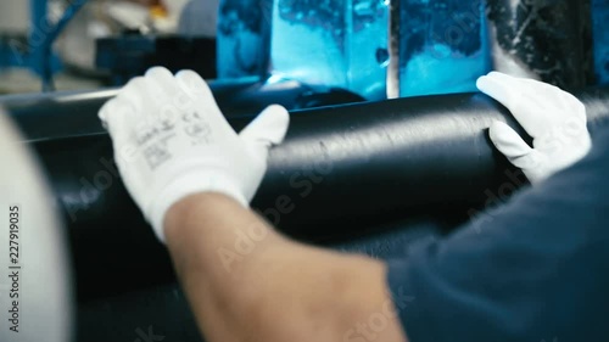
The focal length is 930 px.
> what depth is the white glove at (184, 143) at
Round it.
Close to 32 inches.
> Along the viewing direction, how far away is pixel (134, 274)? Round it.
34 inches.
> Quick check: how far is the white glove at (184, 143) from the glove cuff at (188, 190)? Round it.
Roughly 2 inches.
> Let me know the depth of the glove cuff at (188, 190). Round it.
It's 31 inches away.
> What's the z-distance of pixel (252, 138) from the camera? Round it.
Close to 34 inches.
> How far from the camera would you say pixel (66, 175) is? Round it.
32 inches from the camera.
> Need depth of pixel (296, 151) from the camera. Round it.
Roughly 35 inches from the viewpoint.
> Length of the straight line joining pixel (66, 175) and pixel (296, 151)? Round it.
Around 9 inches.
